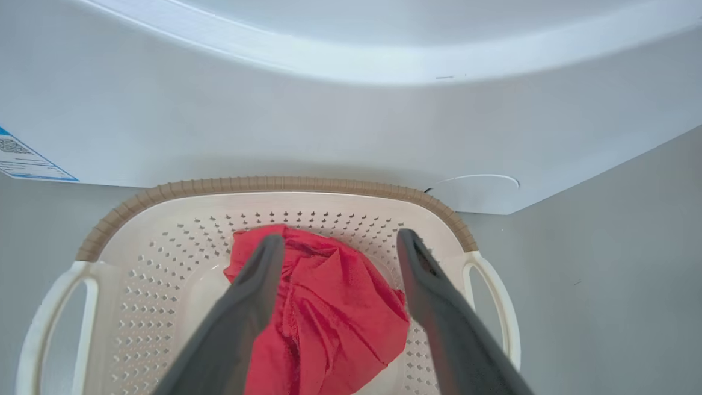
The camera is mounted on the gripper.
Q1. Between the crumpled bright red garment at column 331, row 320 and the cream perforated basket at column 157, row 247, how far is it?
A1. 156 millimeters

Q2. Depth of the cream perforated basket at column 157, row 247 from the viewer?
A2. 243 millimeters

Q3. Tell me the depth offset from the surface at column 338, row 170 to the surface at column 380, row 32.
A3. -133 millimeters

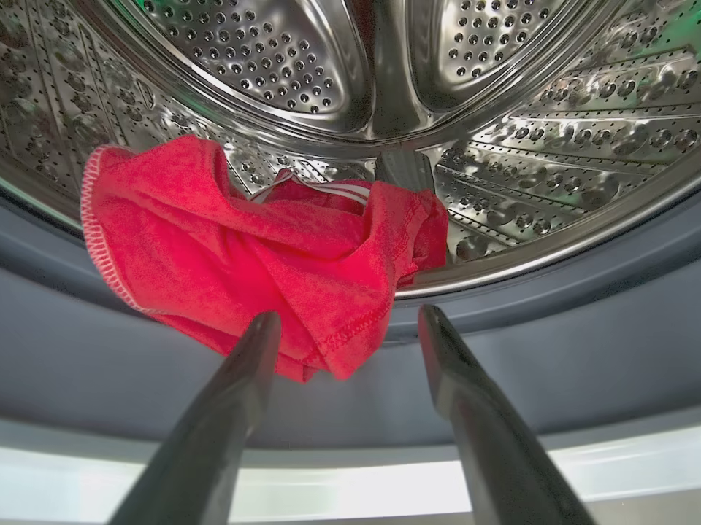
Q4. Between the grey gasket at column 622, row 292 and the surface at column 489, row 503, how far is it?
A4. 123 millimeters

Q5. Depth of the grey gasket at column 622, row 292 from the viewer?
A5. 140 millimeters

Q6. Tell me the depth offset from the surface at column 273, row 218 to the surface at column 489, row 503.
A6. -82 millimeters

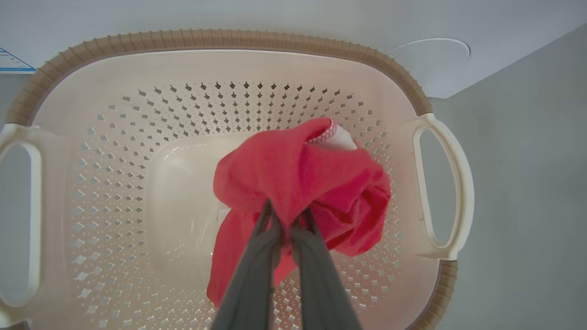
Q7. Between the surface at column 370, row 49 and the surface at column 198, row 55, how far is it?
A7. 132 millimeters

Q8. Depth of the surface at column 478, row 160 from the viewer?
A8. 350 millimeters

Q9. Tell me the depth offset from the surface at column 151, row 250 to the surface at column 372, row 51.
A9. -70 millimeters

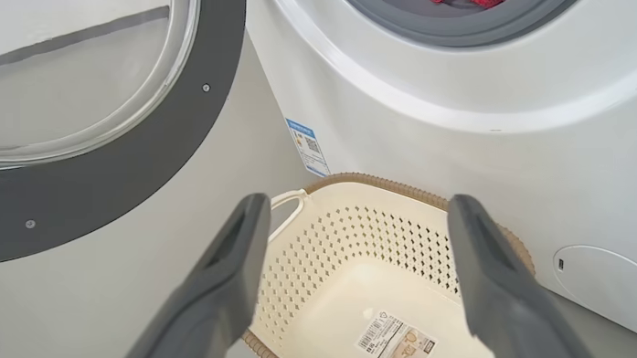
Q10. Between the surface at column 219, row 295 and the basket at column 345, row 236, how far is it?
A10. 517 millimeters

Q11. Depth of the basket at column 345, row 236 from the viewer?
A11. 590 millimeters

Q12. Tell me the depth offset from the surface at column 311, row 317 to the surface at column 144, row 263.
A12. 137 millimeters

